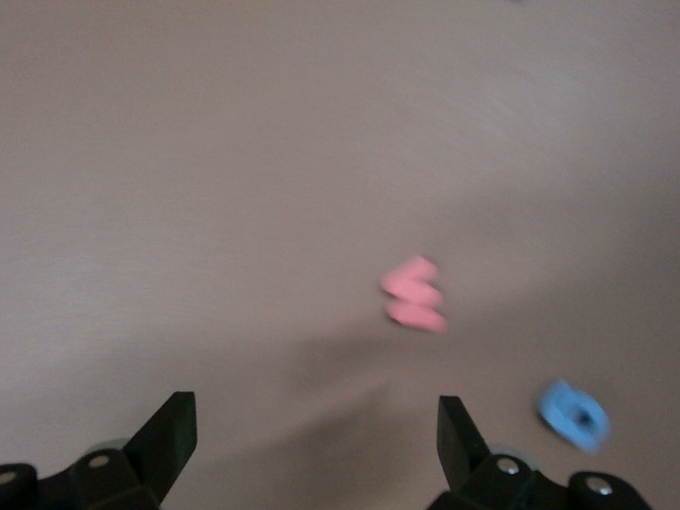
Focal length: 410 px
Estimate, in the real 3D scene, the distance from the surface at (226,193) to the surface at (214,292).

2.1 inches

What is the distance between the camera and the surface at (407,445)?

8.7 inches

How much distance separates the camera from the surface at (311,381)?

8.6 inches

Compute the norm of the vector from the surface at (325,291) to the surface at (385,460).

3.8 inches

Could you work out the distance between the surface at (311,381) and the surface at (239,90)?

6.2 inches

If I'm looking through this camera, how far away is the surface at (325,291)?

8.6 inches

